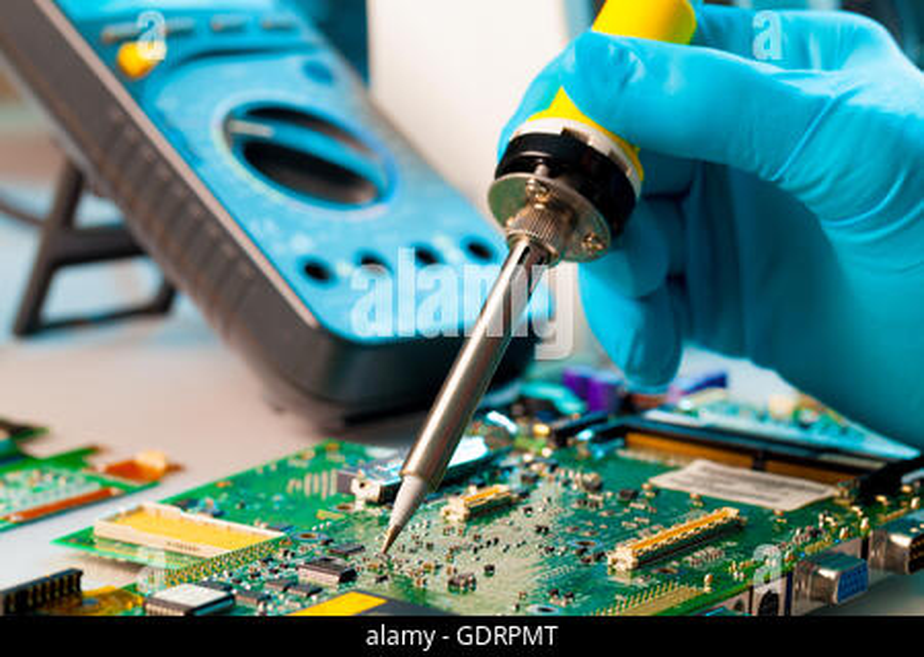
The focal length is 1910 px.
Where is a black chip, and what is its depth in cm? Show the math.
Pixel: (325, 571)
Edge pixels: (298, 571), (354, 571)
Size in the image = 354 - 298 = 56 px
Physical size ~ 1.0 cm
Distance from the camera = focal length * physical size / size in the image = 1910 * 1.0 / 56 = 34.1 cm
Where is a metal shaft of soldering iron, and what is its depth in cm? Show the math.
Pixel: (469, 380)
Edge pixels: (382, 549), (534, 245)
Size in the image = sqrt((534 - 382)**2 + (549 - 245)**2) = 340 px
Physical size ~ 6.2 cm
Distance from the camera = focal length * physical size / size in the image = 1910 * 6.2 / 340 = 34.8 cm
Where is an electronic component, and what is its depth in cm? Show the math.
Pixel: (179, 530)
Edge pixels: (95, 524), (282, 536)
Size in the image = sqrt((282 - 95)**2 + (536 - 524)**2) = 187 px
Physical size ~ 3.9 cm
Distance from the camera = focal length * physical size / size in the image = 1910 * 3.9 / 187 = 39.8 cm
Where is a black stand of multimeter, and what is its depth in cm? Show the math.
Pixel: (74, 255)
Edge pixels: (68, 161), (83, 325)
Size in the image = sqrt((83 - 68)**2 + (325 - 161)**2) = 165 px
Physical size ~ 5.3 cm
Distance from the camera = focal length * physical size / size in the image = 1910 * 5.3 / 165 = 61.4 cm
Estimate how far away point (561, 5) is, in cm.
53.0
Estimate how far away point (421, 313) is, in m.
0.490
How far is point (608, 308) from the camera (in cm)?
46.3
